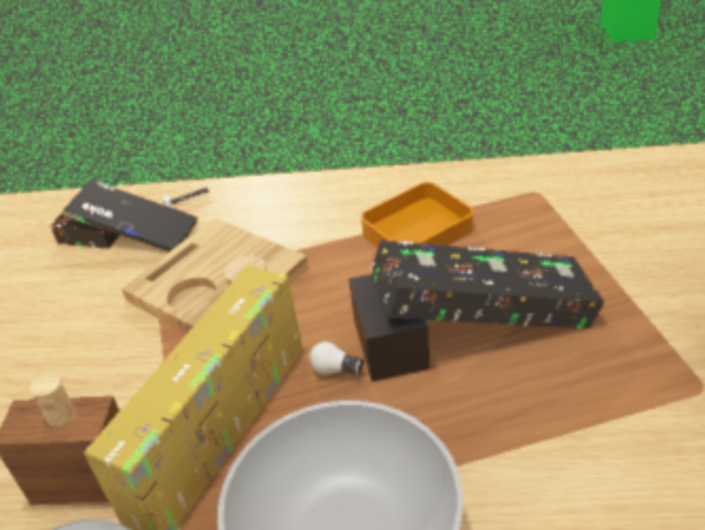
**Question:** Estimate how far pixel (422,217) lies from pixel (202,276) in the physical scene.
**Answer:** 18.7 cm

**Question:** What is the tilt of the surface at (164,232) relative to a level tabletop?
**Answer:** 18 degrees

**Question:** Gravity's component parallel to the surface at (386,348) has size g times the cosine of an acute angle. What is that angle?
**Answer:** 0 degrees

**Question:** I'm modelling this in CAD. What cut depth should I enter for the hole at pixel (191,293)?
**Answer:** 1.0 cm

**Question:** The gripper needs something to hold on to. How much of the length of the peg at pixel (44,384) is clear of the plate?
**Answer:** 2.6 cm

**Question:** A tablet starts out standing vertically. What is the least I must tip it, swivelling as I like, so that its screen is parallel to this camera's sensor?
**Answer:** 40 degrees

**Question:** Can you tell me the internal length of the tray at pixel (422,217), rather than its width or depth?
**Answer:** 7.2 cm

